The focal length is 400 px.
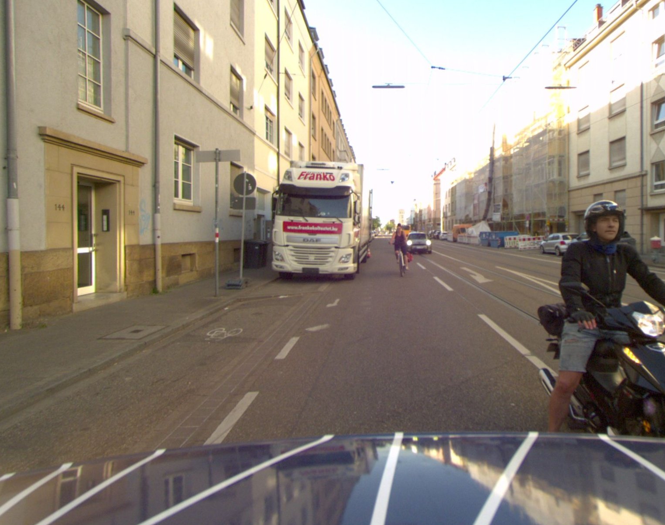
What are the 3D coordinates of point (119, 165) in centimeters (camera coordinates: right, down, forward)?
(-407, -195, 858)

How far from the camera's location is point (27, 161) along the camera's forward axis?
6727mm

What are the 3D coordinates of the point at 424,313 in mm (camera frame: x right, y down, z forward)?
(1908, 1013, 7822)

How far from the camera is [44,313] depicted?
712cm

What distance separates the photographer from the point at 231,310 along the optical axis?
8744 mm

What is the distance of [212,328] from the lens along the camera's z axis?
7346 millimetres

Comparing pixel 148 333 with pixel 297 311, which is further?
pixel 297 311

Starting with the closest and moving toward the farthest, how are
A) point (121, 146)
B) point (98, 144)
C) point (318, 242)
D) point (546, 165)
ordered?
point (98, 144)
point (121, 146)
point (318, 242)
point (546, 165)

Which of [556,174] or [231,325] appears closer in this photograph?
[231,325]

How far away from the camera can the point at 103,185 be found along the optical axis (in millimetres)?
8259

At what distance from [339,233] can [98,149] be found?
19.1 ft

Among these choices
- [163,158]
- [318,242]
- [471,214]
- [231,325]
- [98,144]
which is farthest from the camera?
[471,214]

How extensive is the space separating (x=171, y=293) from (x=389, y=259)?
13913mm

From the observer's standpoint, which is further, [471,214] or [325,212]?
[471,214]

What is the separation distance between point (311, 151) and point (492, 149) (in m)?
23.3

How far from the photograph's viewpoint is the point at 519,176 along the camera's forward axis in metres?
34.0

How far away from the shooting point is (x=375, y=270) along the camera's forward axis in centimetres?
1655

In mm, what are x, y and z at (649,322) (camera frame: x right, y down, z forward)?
(1944, 373, 2167)

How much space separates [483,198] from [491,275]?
37.1 metres

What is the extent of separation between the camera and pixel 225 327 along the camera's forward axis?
737 cm

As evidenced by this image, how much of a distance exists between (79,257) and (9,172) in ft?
7.92

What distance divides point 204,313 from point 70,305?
2.05m

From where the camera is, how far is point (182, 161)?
1195 cm
